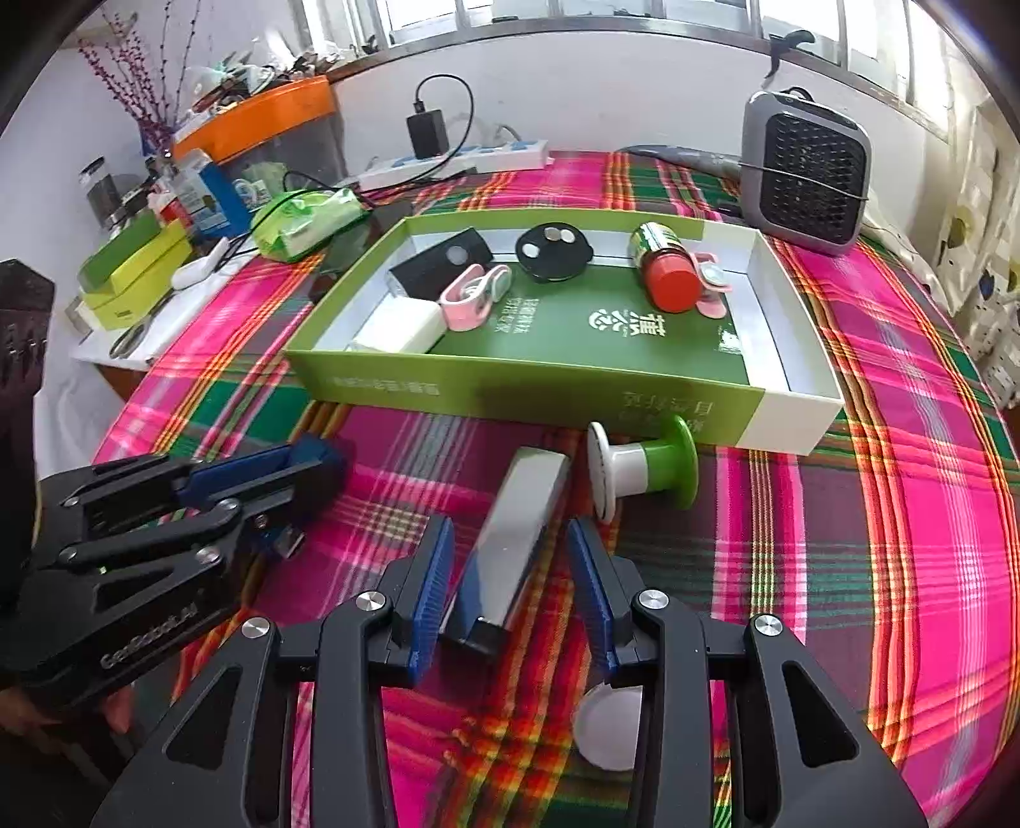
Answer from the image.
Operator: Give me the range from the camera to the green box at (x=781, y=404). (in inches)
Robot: I'd say 4.4 in.
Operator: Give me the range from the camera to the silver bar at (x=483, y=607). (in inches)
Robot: I'd say 4.3 in.
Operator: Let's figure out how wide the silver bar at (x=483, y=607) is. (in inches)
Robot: Somewhere near 0.8 in.
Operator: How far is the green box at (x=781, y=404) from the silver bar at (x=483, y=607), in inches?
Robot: The distance is about 4.7 in.
